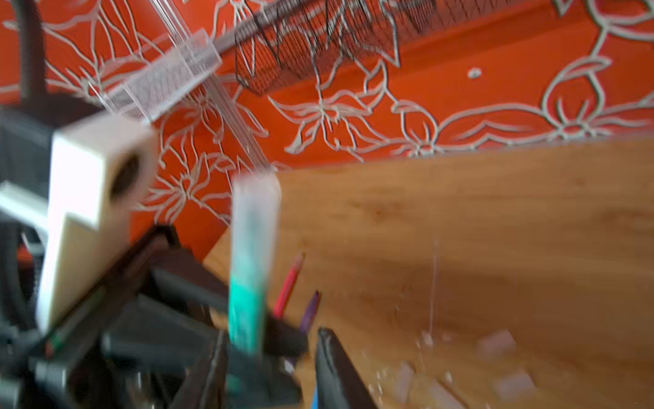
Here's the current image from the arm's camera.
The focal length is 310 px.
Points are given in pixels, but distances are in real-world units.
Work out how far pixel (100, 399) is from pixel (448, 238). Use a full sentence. Pixel (448, 238) lies at a distance from pixel (100, 399) of about 494 millimeters.
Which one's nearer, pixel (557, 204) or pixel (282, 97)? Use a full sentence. For pixel (557, 204) versus pixel (282, 97), closer to the camera is pixel (557, 204).
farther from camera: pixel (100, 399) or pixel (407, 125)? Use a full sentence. Of pixel (100, 399) and pixel (407, 125), the one with the larger depth is pixel (407, 125).
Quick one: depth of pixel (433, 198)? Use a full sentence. Pixel (433, 198) appears at a camera distance of 603 millimeters.
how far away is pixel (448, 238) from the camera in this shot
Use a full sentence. Seen from the camera, pixel (448, 238) lies at a depth of 530 millimeters.
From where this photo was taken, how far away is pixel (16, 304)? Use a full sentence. By my estimate, pixel (16, 304) is 106 millimeters from the camera.
